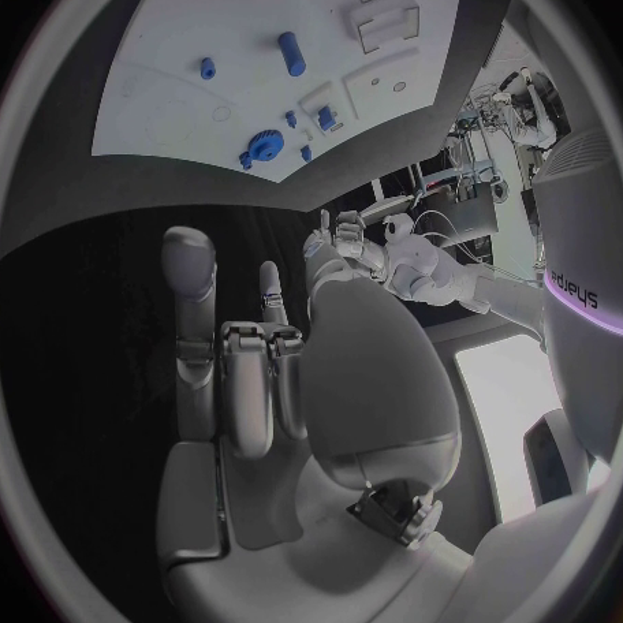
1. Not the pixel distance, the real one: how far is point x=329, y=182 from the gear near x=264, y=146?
The gear near x=264, y=146 lies at a distance from point x=329, y=182 of about 38.0 cm.
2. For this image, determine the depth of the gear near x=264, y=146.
Along the camera's viewing axis, the gear near x=264, y=146 is 24.6 cm out.
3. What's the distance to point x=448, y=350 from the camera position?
Looking through the camera, point x=448, y=350 is about 192.2 cm away.
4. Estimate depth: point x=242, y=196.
Point x=242, y=196 is at a depth of 42.4 cm.
